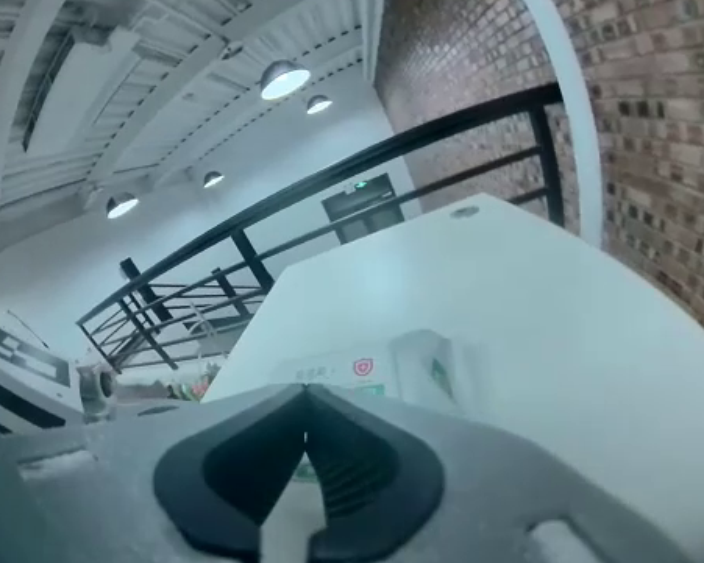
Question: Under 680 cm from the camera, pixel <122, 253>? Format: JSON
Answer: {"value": true}

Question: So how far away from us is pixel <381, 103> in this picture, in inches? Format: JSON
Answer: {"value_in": 189.4}

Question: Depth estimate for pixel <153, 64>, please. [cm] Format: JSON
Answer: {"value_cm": 138.7}

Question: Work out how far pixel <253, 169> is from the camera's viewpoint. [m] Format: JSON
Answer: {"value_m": 5.522}

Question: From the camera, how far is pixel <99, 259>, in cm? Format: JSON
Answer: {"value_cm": 290.9}

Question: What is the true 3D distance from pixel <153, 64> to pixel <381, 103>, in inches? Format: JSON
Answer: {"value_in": 189.7}

